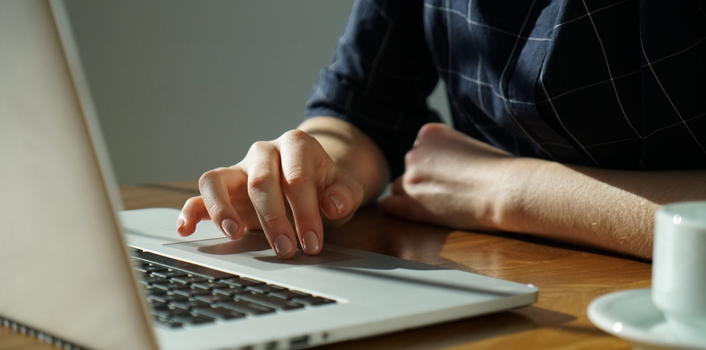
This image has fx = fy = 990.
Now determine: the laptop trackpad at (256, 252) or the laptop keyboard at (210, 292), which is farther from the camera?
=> It's the laptop trackpad.
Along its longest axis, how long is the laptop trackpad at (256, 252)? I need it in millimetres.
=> It measures roughly 121 mm.
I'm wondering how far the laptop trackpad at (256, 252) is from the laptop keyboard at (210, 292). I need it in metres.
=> ~0.114 m
